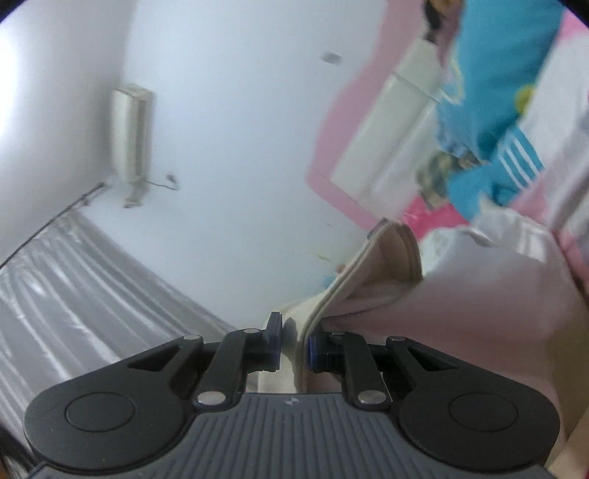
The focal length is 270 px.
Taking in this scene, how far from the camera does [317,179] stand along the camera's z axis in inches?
52.94

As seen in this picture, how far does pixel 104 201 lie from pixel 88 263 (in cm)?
60.6

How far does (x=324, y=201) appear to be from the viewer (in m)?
1.406

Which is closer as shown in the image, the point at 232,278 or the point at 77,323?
the point at 77,323

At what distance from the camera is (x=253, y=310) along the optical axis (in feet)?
5.513

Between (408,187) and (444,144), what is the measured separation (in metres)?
0.340

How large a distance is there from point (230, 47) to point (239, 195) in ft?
2.865

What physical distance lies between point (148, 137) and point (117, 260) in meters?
0.883

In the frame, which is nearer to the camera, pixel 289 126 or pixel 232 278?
pixel 289 126

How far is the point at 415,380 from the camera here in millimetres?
62

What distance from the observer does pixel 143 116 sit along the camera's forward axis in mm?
1496

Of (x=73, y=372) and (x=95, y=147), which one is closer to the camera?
(x=73, y=372)

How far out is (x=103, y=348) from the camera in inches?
46.81

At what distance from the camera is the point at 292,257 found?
173.4 cm

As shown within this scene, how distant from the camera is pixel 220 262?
1.768 meters

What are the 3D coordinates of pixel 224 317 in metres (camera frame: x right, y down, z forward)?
(-0.430, 0.388, 1.617)

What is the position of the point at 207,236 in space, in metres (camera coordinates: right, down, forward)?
(-0.600, -0.118, 1.848)

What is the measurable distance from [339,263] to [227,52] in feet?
4.423

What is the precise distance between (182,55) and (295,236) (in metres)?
1.297

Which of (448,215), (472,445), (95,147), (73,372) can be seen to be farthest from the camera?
(95,147)

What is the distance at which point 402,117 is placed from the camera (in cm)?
93.2

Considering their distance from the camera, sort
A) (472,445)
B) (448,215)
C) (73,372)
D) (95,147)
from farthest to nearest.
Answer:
(95,147) > (73,372) > (448,215) > (472,445)

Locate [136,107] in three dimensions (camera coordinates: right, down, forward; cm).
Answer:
(-102.3, -94.7, 138.6)
